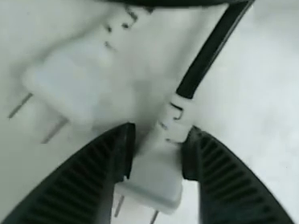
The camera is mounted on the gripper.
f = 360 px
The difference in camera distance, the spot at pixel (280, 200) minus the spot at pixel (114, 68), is 2.3 centimetres.
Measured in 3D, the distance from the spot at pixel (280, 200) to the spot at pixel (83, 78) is 9.3 centimetres.
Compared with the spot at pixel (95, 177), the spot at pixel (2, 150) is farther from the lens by 3.8 centimetres.
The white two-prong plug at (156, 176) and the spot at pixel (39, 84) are 5.2 centimetres apart.
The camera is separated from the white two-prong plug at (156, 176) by 13.3 centimetres.
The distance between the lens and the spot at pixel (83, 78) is 12.8 centimetres.
